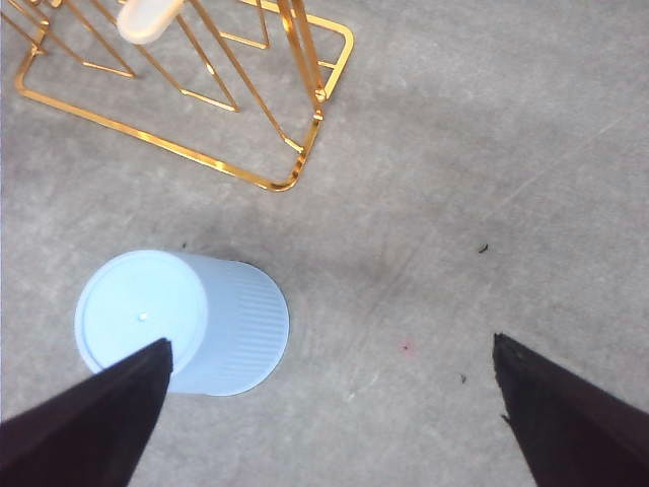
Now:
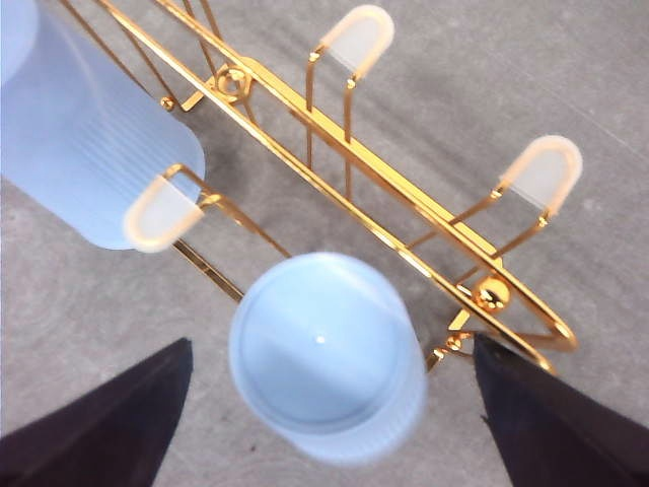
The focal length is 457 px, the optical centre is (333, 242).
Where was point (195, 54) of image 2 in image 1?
out of view
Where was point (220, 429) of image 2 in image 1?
[152, 239]
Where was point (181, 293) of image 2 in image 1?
[89, 147]
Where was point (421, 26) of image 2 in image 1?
out of view
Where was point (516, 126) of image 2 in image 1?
out of view
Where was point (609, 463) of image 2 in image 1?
on the gripper
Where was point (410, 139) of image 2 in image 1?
out of view
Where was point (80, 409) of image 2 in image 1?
on the gripper
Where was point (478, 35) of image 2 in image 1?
out of view
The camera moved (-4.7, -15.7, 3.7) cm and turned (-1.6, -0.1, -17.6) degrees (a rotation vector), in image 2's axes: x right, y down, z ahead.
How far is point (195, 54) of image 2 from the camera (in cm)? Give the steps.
Same point in image 1: out of view, so can't triangulate
Estimated depth ≈ 32.2 cm
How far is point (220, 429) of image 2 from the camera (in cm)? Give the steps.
Same point in image 1: (152, 239)
Lens distortion: small
Corrected for the turn = (152, 239) rotated by (1.6, 0.1, 17.6) degrees = (164, 172)
Shift in y = 172 − 429 = -257 px
Pixels from centre = 172 − 242 = -70 px
Depth = (focal length × move down − pixels from centre × move ahead) ÷ shift = (457 × (-15.7) − (-70) × 3.7) ÷ (-257) = (-7174.9 − (-259)) ÷ (-257) = -6915.9 ÷ (-257) = 26.9 cm
